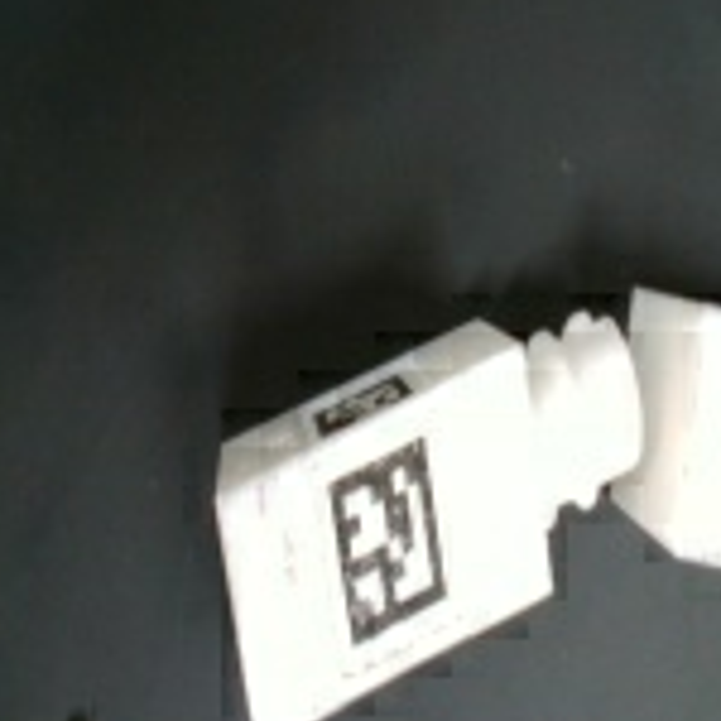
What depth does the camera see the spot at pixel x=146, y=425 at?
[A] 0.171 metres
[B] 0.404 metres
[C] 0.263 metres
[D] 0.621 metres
A
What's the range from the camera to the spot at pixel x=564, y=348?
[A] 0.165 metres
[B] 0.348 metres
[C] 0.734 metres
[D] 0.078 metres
A
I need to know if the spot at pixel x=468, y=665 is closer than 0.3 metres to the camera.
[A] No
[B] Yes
B
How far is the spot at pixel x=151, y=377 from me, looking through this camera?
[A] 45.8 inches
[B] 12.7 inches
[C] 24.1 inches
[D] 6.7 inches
D
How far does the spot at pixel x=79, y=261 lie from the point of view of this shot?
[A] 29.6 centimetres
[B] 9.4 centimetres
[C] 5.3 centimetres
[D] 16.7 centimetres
D
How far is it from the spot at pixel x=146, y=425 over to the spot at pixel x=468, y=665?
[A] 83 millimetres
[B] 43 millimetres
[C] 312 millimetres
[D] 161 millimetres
A
